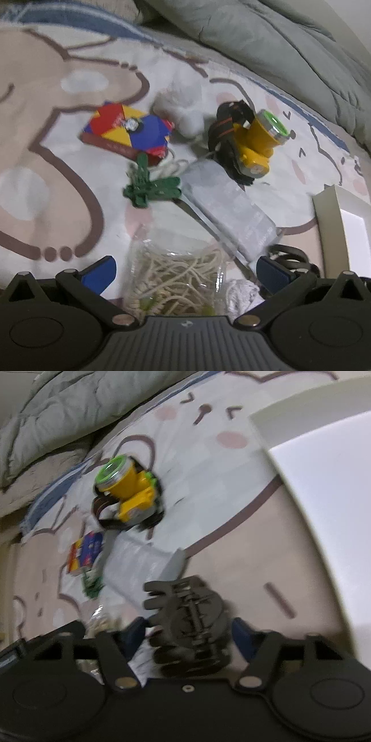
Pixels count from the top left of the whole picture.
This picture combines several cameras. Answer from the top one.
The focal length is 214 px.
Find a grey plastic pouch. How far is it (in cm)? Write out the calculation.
Location: (227, 203)
Opposite edges: (186, 169), (265, 252)
Apparent span = sqrt((265 - 186)**2 + (252 - 169)**2) = 115 px
Physical span ~ 12.6 cm
Distance = focal length * physical span / apparent span = 214 * 12.6 / 115 = 23.4 cm
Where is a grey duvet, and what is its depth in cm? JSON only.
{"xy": [286, 46], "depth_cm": 41.6}
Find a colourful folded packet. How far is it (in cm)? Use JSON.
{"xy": [128, 129], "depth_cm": 21.0}
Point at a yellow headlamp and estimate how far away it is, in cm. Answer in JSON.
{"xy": [255, 142], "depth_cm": 24.2}
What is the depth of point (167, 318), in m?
0.062
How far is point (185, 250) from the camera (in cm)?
19.9
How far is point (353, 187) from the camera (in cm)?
45.4
